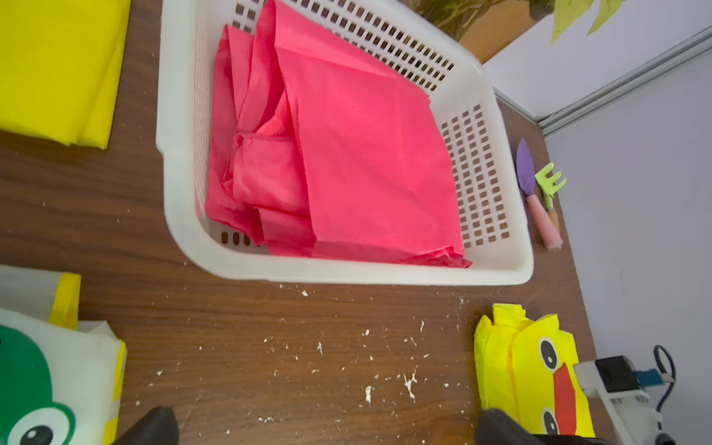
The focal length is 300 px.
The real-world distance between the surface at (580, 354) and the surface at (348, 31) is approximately 25.4 inches.
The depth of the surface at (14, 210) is 6.9 inches.
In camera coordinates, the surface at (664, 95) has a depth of 27.0 inches.
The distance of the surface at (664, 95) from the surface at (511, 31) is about 19.4 inches.
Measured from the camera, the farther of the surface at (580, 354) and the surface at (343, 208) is the surface at (580, 354).
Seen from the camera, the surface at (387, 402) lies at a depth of 12.0 inches.
